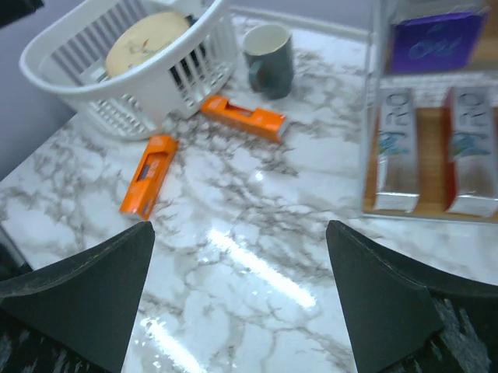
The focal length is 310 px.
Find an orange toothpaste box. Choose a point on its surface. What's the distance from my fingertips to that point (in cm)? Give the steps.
Where the fingertips would meet: at (238, 228), depth ~ 14.9 cm
Orange toothpaste box: at (138, 201), depth ~ 48.8 cm
Forward = object depth - fingertip depth = 48.8 - 14.9 = 33.9 cm
Right of the fingertips ~ -17.4 cm
Down from the fingertips ~ 0.2 cm
Straight-line distance = sqrt(forward**2 + right**2 + down**2) = sqrt(33.9**2 + (-17.4)**2 + 0.2**2) = 38.1 cm
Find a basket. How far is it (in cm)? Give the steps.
Position in the image: (128, 105)
Edge pixels: (21, 69), (233, 69)
Size in pixels = 233 - 21 = 212 px
True size ~ 38.3 cm
Depth = focal length * true size / size in pixels = 310 * 38.3 / 212 = 56.0 cm
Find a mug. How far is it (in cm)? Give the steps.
Position in the image: (267, 44)
Edge pixels: (247, 62), (292, 60)
Size in pixels = sqrt((292 - 247)**2 + (62 - 60)**2) = 45 px
True size ~ 7.8 cm
Depth = focal length * true size / size in pixels = 310 * 7.8 / 45 = 53.7 cm
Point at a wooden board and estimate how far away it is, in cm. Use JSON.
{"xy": [431, 161], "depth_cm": 42.5}
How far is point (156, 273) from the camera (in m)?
0.455
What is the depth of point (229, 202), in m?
0.487
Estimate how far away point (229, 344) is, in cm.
38.2
